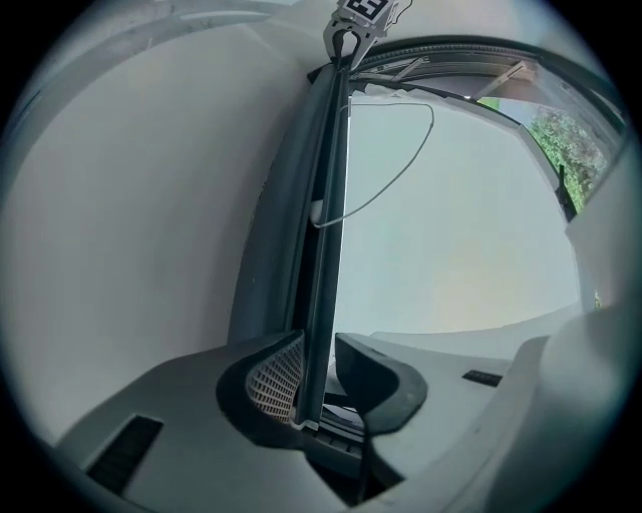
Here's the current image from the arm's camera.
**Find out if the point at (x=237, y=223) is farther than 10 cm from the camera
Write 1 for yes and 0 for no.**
1

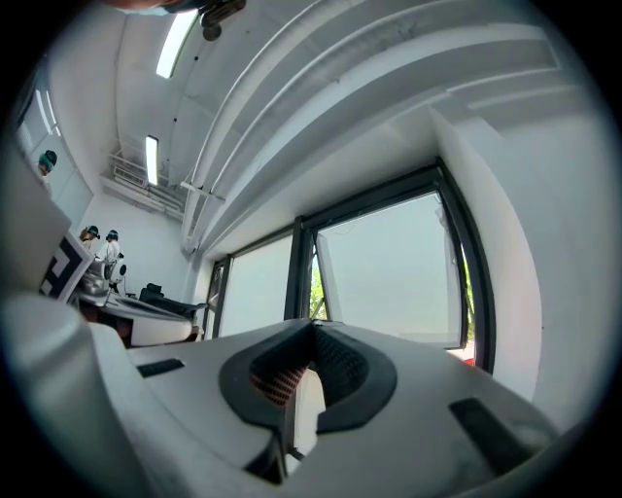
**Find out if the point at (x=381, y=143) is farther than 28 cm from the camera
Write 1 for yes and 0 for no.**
1

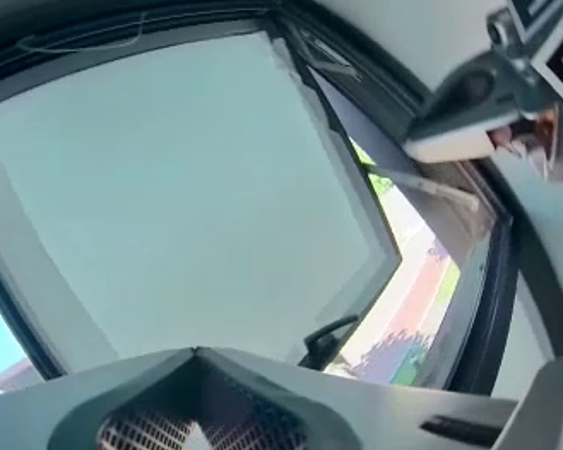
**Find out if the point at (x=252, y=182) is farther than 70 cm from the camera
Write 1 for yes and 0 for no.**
0

